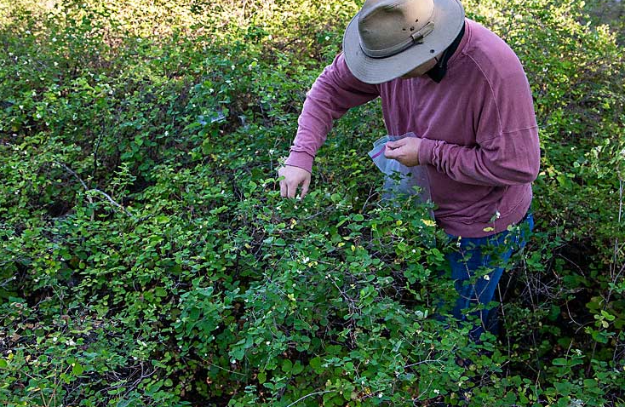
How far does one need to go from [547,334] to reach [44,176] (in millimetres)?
3492

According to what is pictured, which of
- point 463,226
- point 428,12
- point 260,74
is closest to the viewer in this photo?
point 428,12

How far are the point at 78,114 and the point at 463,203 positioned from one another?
10.5 feet

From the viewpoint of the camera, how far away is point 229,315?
9.40 ft

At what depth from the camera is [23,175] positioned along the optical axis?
3839 mm

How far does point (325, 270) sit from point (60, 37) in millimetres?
4110

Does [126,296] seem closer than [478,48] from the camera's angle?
No

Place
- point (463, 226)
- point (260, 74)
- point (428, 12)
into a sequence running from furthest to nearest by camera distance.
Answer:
point (260, 74)
point (463, 226)
point (428, 12)

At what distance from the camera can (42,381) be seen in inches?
91.5

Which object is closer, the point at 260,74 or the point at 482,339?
the point at 482,339

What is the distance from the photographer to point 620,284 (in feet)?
9.71

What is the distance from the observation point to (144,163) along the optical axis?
4.34 meters

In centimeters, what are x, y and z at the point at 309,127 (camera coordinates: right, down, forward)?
(-2, -38, 288)

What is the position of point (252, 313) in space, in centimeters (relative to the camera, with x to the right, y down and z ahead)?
(-28, 51, 258)

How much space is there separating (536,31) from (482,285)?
10.8 ft

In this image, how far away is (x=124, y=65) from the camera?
516 cm

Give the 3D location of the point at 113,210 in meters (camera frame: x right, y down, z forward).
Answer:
(-1.31, 0.05, 3.68)

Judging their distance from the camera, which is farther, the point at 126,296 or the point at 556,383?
the point at 126,296

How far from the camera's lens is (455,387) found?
2407 mm

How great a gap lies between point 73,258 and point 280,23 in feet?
11.0

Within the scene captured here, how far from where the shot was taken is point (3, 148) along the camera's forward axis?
14.2 feet

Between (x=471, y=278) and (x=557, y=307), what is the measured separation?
0.73 meters

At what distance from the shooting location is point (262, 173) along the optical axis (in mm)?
3556
